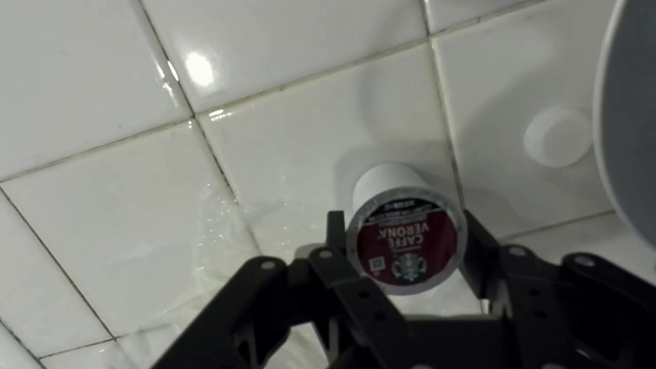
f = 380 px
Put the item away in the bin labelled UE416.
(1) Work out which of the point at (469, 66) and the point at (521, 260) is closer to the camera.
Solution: The point at (521, 260)
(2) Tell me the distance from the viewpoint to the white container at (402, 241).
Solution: Approximately 14.8 centimeters
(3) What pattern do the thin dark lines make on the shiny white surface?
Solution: A grid of tile joints
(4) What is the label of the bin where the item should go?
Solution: The item should go in the bin labelled UE416.
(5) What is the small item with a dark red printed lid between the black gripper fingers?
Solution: It is a single-serve coffee pod.
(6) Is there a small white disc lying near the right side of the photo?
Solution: Yes, a small white disc is lying there.
